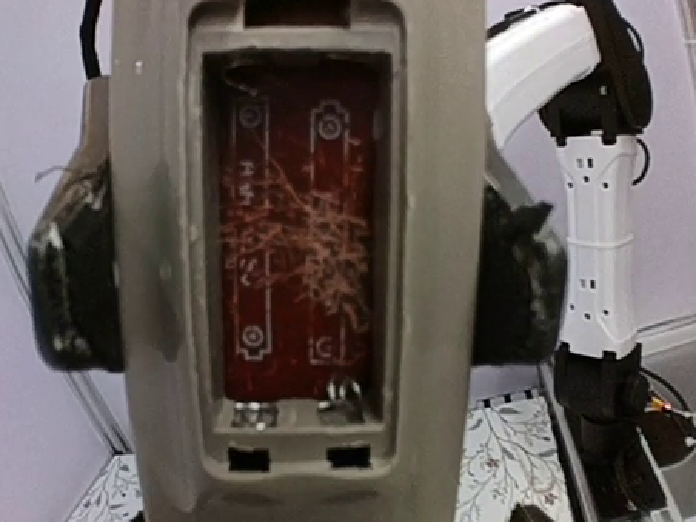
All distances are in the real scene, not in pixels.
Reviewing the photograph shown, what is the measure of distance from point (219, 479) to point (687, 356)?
0.701 metres

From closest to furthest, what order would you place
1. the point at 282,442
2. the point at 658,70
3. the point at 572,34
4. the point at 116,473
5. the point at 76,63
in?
the point at 282,442 → the point at 572,34 → the point at 658,70 → the point at 76,63 → the point at 116,473

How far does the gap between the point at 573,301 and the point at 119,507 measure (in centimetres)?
67.4

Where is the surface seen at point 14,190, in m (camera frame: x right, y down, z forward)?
(-0.532, -0.115, 0.720)

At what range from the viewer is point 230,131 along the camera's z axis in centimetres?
5.8

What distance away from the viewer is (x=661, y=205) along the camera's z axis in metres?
0.598

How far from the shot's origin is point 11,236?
73.4 cm

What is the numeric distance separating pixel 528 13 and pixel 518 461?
45.9cm

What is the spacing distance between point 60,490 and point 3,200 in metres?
0.479

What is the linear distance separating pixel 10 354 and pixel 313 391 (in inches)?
32.82

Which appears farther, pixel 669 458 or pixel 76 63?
pixel 76 63

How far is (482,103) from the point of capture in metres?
0.060

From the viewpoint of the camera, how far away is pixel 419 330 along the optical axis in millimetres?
60

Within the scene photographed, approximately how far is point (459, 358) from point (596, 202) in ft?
1.305

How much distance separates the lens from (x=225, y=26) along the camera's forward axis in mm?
53

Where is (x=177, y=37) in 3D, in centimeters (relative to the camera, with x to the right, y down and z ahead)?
(-1.9, -2.5, 5.3)

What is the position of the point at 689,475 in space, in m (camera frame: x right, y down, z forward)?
(0.344, 0.213, 0.422)

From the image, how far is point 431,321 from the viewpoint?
2.36 inches

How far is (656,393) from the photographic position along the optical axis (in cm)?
54.1

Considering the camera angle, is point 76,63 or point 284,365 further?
point 76,63

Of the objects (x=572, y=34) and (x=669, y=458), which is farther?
(x=669, y=458)

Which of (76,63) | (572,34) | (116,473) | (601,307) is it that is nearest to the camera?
(572,34)

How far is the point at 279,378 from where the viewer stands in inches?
2.49
